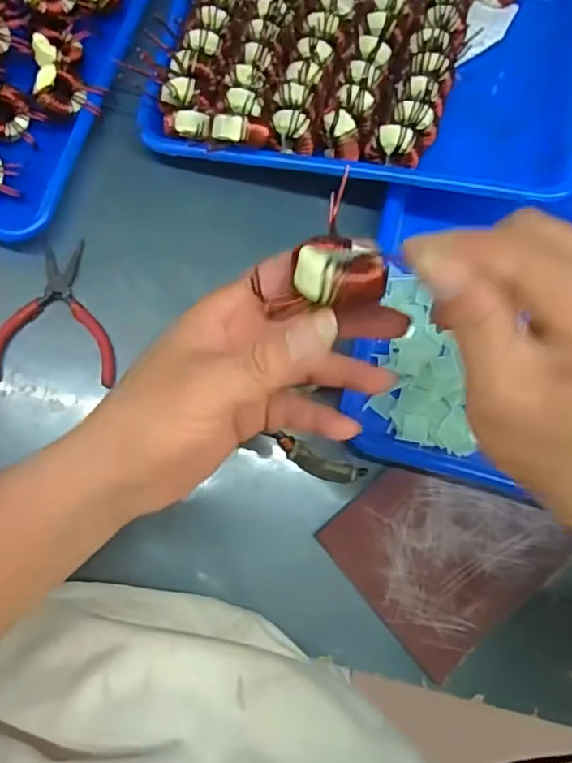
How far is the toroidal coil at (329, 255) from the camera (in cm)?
25.0
